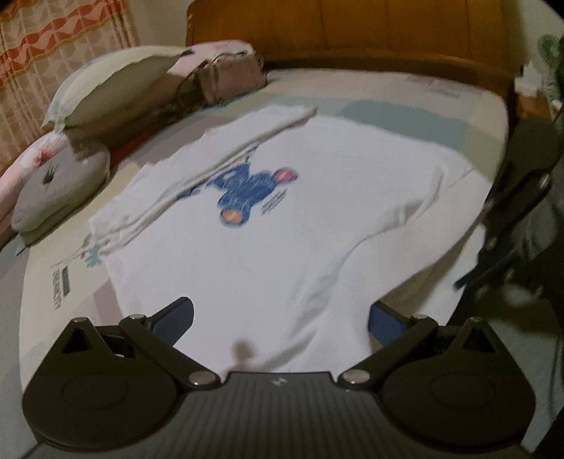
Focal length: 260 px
(1) Depth of the spot at [89, 335] from the viewer? [millimeters] Just the number.
Solution: 69
(2) Based on this photo, what's the distance between the spot at [263, 268] and the spot at [456, 293]? [millimeters] Just the number.
Solution: 163
(3) Give me the depth of the spot at [456, 293]. [millimeters] Just the number.
Solution: 167
(4) How far away does the spot at [483, 195] sit from the point where this was shot? [millimeters] Just the number.
Solution: 223
(5) How far off is the spot at [132, 327] from whoever took this picture? [millimeters] Just the number.
Solution: 82
(6) depth from camera for the spot at [96, 196]
[millimeters] Just the number.
Solution: 472
(7) Distance between the spot at [147, 165] and the spot at [132, 327] please
[millimeters] Just the number.
Solution: 451
